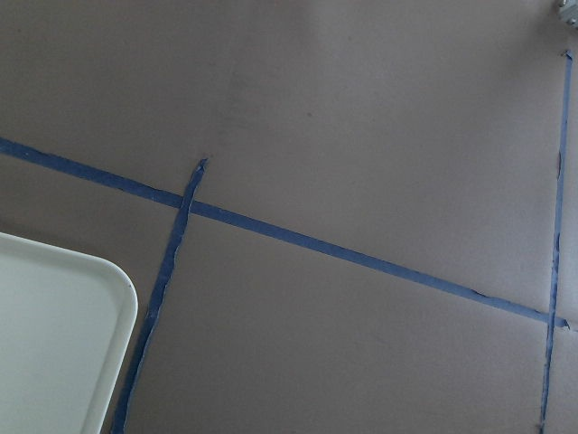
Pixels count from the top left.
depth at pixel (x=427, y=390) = 37.7cm
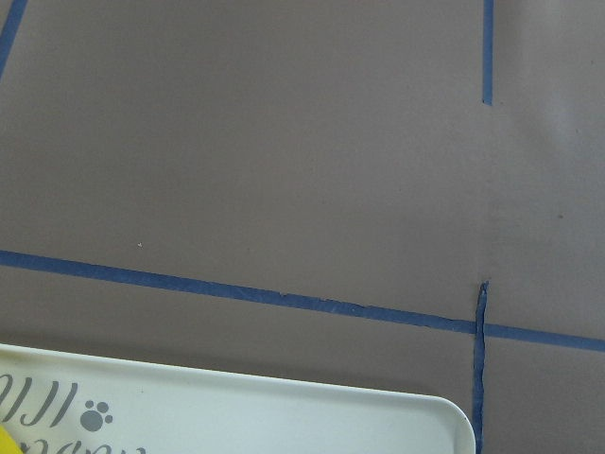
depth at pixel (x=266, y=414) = 31.0cm
